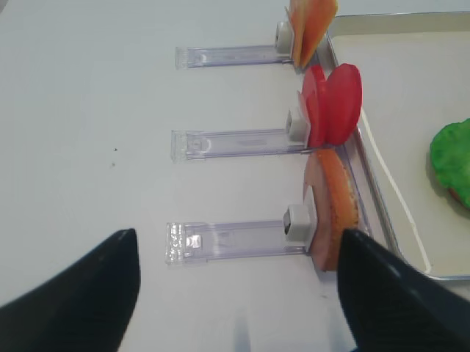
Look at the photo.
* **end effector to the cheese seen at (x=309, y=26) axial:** 34.9 cm
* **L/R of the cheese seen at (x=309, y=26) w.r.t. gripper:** right
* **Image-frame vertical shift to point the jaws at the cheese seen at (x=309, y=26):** up
